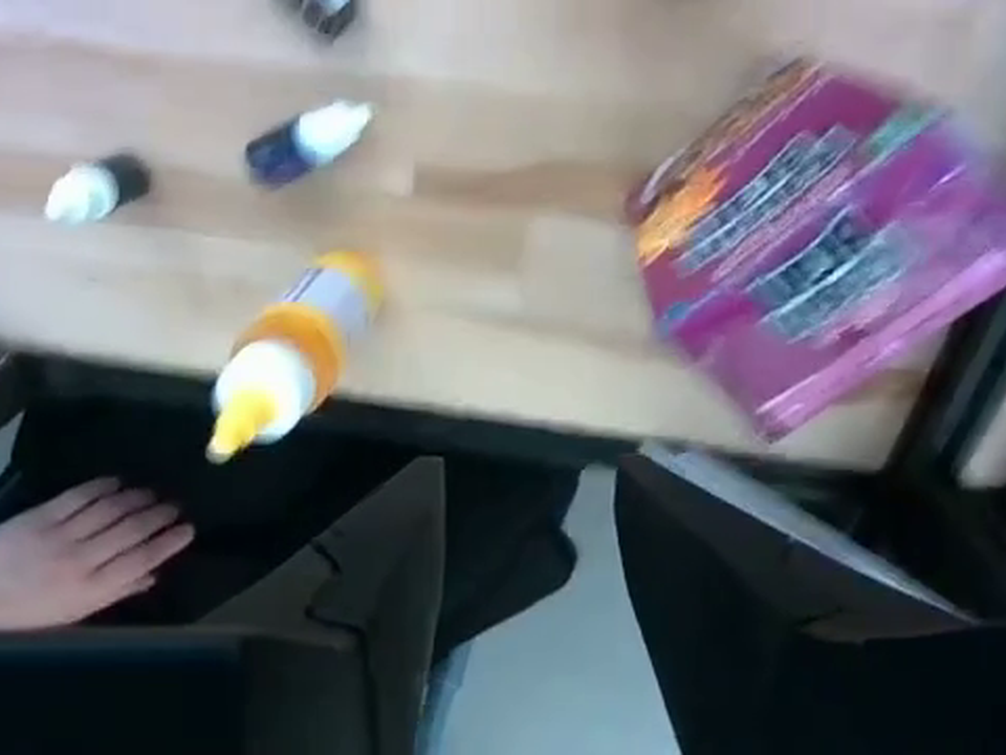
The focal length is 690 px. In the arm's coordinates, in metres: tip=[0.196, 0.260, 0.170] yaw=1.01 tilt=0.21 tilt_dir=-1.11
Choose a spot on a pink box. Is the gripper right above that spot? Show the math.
Pink box: at (843, 240)
Going straight down, the gripper lands at: (561, 184)
Offset right in the image ≈ 0.057 m
Offset up in the image ≈ 0.025 m (measured parallel to the ground, though from here the point appears below the landing spot)
Image right, in the arm's axes = (cos(yaw), sin(yaw)) = (cos(1.01), sin(1.01)) = (0.532, 0.847)
Image up, in the arm's axes = (-sin(yaw), cos(yaw)) = (-0.847, 0.532)
Move = offset right × image right + offset up × image up = 0.057 × (0.532, 0.847) + 0.025 × (-0.847, 0.532) = (0.009, 0.062) m
New position = tip + move = (0.196, 0.260) + (0.009, 0.062) = (0.205, 0.322) m
Length of the move = √(0.009² + 0.062²) = 0.063 m
Lined up (within 0.02 m)? 0.063 ≥ 0.02, so no
